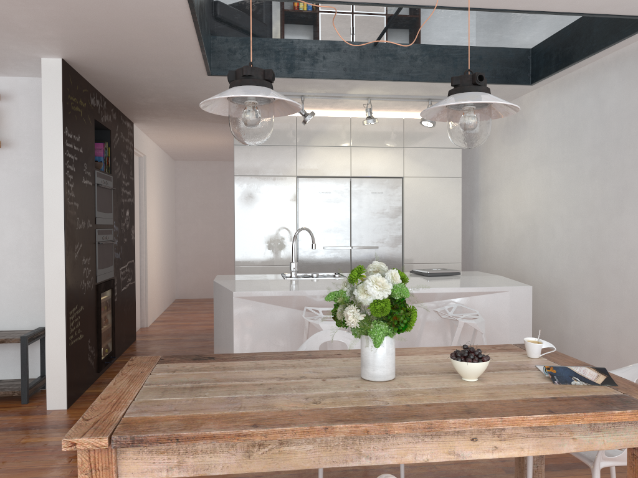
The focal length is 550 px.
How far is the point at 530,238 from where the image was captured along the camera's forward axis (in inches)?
196

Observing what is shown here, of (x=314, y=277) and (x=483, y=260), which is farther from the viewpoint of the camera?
(x=483, y=260)

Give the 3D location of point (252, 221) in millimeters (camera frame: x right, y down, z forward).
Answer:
(-674, -174, 5613)

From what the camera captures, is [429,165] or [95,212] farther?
[429,165]

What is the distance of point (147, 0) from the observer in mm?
2924

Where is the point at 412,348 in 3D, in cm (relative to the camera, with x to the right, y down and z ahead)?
(44, 51, 258)

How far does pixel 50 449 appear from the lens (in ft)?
10.7

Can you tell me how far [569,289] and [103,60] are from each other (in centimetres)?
393

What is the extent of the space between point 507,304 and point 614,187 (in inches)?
43.0

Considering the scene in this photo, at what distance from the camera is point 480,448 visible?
1.70 m

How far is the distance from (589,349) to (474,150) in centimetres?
275

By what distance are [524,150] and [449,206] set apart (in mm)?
1068

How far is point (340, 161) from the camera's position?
572cm

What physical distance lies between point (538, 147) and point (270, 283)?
2648 millimetres

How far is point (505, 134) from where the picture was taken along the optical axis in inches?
214

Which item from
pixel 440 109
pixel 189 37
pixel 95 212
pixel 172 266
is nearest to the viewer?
pixel 440 109

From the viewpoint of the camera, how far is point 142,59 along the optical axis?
3.94 metres

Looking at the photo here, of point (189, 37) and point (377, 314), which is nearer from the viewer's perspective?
point (377, 314)

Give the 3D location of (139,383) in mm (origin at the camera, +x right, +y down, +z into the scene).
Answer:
(-659, 531, 2025)

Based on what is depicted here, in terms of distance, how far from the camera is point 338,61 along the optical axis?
4.46 meters

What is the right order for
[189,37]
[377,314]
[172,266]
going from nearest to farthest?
[377,314]
[189,37]
[172,266]

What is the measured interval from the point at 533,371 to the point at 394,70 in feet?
9.96

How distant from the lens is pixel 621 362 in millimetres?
3769
